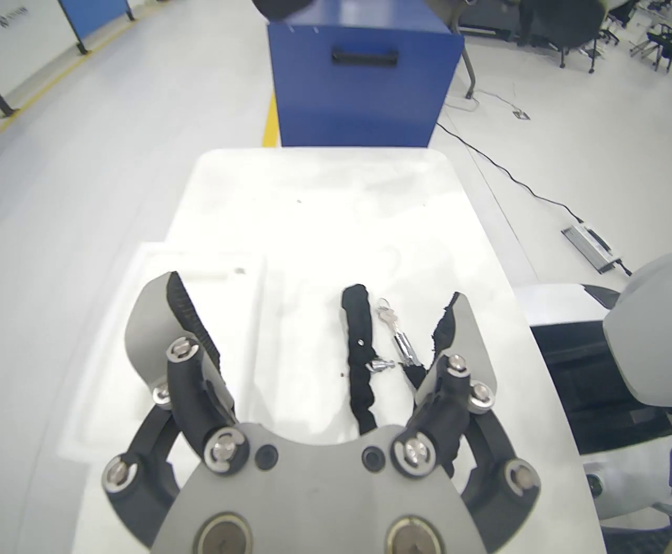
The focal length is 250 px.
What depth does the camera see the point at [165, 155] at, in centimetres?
155.1 centimetres

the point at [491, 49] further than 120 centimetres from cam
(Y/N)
Y

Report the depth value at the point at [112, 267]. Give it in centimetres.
112.1 centimetres

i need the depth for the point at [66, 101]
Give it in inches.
78.5 inches

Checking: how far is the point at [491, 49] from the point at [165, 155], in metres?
3.908 metres

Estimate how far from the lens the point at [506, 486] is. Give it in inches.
2.4 inches

